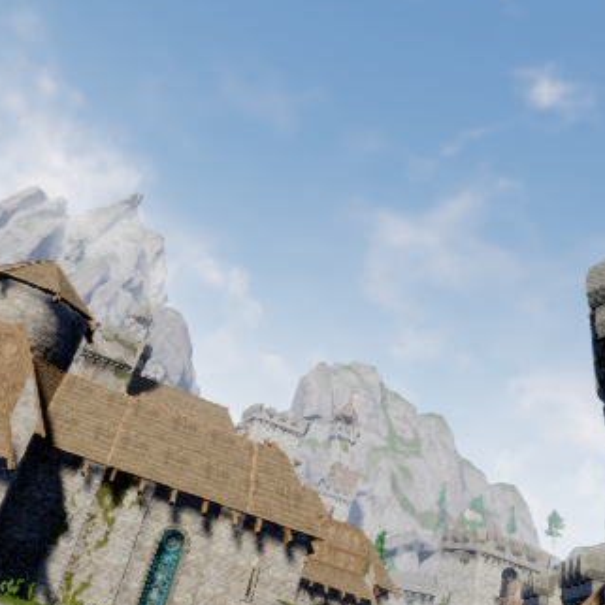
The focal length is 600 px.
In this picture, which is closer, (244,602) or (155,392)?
(244,602)

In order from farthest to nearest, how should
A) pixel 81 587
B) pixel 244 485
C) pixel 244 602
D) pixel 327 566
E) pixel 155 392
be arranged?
pixel 155 392 > pixel 327 566 > pixel 244 485 > pixel 244 602 > pixel 81 587

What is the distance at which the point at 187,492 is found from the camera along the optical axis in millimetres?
23902

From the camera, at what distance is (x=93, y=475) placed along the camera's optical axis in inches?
912

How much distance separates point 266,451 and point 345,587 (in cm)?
2057

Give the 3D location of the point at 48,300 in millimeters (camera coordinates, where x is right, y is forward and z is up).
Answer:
(-11111, 25257, 73)

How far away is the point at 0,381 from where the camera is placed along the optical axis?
20.4m

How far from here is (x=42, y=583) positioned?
21441 millimetres

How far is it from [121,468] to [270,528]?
6667 mm

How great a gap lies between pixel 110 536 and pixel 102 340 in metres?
45.8

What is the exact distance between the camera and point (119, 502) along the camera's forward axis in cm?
2341

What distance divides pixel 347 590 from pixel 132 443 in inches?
987

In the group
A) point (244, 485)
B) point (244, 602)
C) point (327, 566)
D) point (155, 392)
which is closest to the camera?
point (244, 602)

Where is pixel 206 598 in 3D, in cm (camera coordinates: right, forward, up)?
(-383, 2330, -1135)

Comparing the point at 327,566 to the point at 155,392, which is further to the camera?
the point at 155,392

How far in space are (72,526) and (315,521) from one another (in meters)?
9.83

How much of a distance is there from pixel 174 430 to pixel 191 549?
191 inches

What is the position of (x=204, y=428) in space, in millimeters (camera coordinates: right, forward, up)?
(-4536, 26879, -5639)

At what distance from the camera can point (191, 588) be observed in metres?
23.4

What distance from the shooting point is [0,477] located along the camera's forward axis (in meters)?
19.5

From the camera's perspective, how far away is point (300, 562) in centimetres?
2522

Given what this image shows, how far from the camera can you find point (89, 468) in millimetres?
23208

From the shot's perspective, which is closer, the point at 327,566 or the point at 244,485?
the point at 244,485
